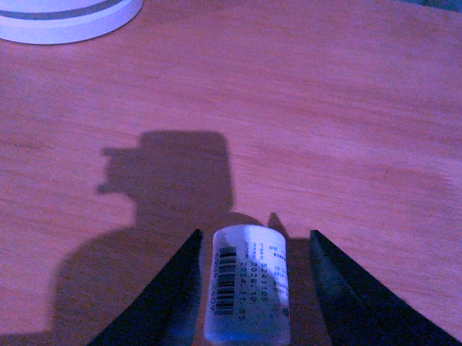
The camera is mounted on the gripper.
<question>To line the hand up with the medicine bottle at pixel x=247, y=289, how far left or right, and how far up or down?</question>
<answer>That's 0.003 metres left and 0.006 metres down.</answer>
